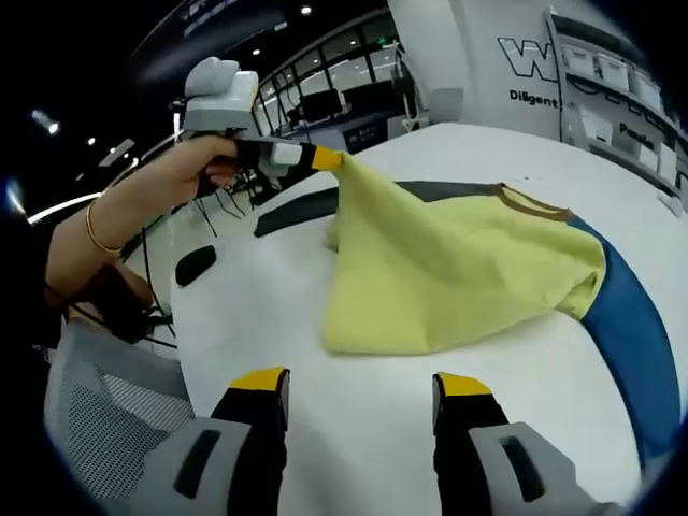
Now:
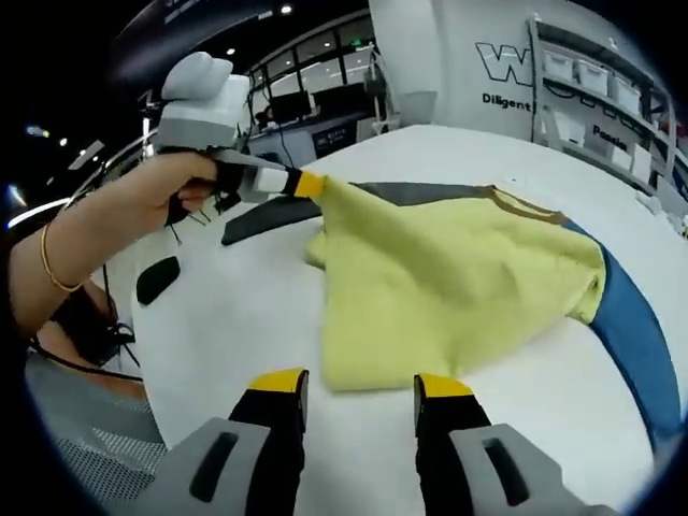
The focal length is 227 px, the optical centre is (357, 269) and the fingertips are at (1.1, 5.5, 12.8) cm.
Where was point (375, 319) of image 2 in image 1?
[374, 297]
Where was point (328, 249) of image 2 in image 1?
[340, 228]
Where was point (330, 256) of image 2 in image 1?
[341, 235]
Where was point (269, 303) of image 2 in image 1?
[289, 283]
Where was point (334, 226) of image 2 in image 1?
[348, 205]
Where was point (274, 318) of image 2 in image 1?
[292, 295]
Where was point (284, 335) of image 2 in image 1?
[298, 309]
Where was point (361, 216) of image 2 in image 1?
[373, 197]
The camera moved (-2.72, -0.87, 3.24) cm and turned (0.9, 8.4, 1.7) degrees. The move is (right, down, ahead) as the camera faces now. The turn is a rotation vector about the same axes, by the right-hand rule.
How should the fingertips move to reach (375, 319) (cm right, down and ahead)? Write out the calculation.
Same point in image 1: (374, 297)
Lens distortion: small
Corrected for the turn = (374, 297) rotated by (-0.9, -8.4, -1.7) degrees = (342, 301)
Parallax in x = 342 - 375 = -33 px
Pixels from centre = 342 - 357 = -15 px
Depth = (focal length * move right - pixels from centre * move ahead) / parallax = (227 * (-2.72) - (-15) * 3.24) / (-33) = (-617.44 - (-48.6)) / (-33) = -568.84 / (-33) = 17.2 cm
Right of the camera = (x - centre x) * depth / focal length = (375 - 357) * 17.2 / 227 = 1.4 cm
Down from the camera = (y - centre y) * depth / focal length = (319 - 269) * 17.2 / 227 = 3.8 cm
From the fingertips = (right, down, depth) - fingertips = (1.4, 3.8, 17.2) - (1.1, 5.5, 12.8) = (0.3, -1.7, 4.4) cm
If I closed now, would that point be between the fingertips? no
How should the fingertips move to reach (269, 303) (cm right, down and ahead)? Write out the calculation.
Same point in image 1: (289, 283)
Lens distortion: too large to triangulate
Depth by eye ~ 20.1 cm
Right of the camera ~ -8.3 cm
Down from the camera ~ 3.3 cm
From the fingertips = (right, down, depth) - fingertips = (-8.3, 3.3, 20.1) - (1.1, 5.5, 12.8) = (-9.4, -2.2, 7.3) cm
If I closed now, would that point be between the fingertips? no
